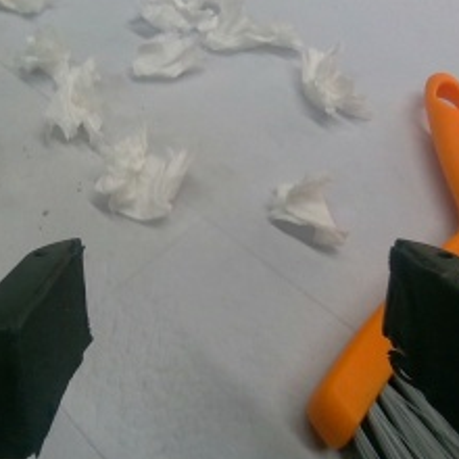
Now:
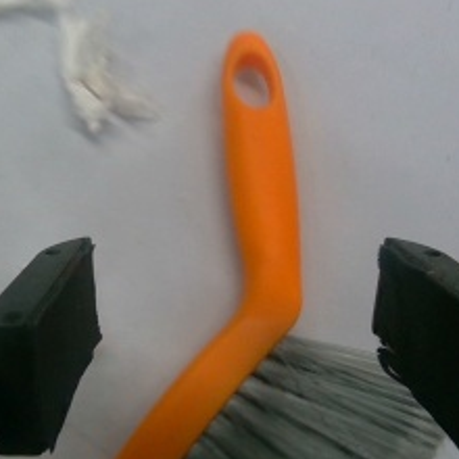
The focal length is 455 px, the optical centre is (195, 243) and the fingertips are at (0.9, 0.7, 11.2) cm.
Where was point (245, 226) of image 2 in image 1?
[456, 179]
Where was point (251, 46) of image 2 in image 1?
[447, 80]
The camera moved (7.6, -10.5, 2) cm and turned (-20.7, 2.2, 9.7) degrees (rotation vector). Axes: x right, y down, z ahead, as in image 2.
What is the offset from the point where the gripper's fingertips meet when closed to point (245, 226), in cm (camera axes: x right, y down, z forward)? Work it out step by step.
Match in image 1: (456, 179)
Lens distortion: small
Without the rotation = (456, 179) rotated by (20.7, -2.2, -9.7) degrees = (438, -52)
Disparity in y = -52 - 226 = -278 px
Pixels from centre = -52 - 243 = -295 px
Depth = (focal length * move down - pixels from centre * move ahead) / disparity = (455 * (-10.5) - (-295) * 2) / (-278) = (-4777.5 - (-590)) / (-278) = -4187.5 / (-278) = 15.1 cm
Right of the camera = (x - centre x) * depth / focal length = (245 - 195) * 15.1 / 455 = 1.7 cm
Down from the camera = (y - centre y) * depth / focal length = (226 - 243) * 15.1 / 455 = -0.6 cm
From the fingertips = (right, down, depth) - fingertips = (1.7, -0.6, 15.1) - (0.9, 0.7, 11.2) = (0.8, -1.3, 3.9) cm
Would the fingertips close on that exact spot? no
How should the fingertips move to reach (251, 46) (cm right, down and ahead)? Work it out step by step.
Match in image 1: (447, 80)
Lens distortion: small
Without the rotation = (447, 80) rotated by (20.7, -2.2, -9.7) degrees = (431, -191)
Disparity in y = -191 - 46 = -237 px
Pixels from centre = -191 - 243 = -434 px
Depth = (focal length * move down - pixels from centre * move ahead) / disparity = (455 * (-10.5) - (-434) * 2) / (-237) = (-4777.5 - (-868)) / (-237) = -3909.5 / (-237) = 16.5 cm
Right of the camera = (x - centre x) * depth / focal length = (251 - 195) * 16.5 / 455 = 2.0 cm
Down from the camera = (y - centre y) * depth / focal length = (46 - 243) * 16.5 / 455 = -7.1 cm
From the fingertips = (right, down, depth) - fingertips = (2.0, -7.1, 16.5) - (0.9, 0.7, 11.2) = (1.1, -7.8, 5.3) cm
Would the fingertips close on that exact spot? no
